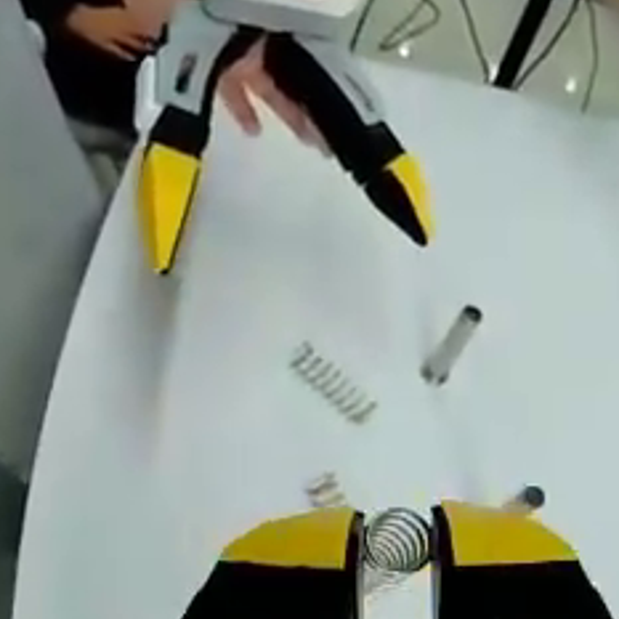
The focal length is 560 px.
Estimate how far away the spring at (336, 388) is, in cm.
30.9
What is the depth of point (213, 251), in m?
0.34
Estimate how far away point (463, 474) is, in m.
0.28
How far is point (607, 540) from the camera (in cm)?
27.0
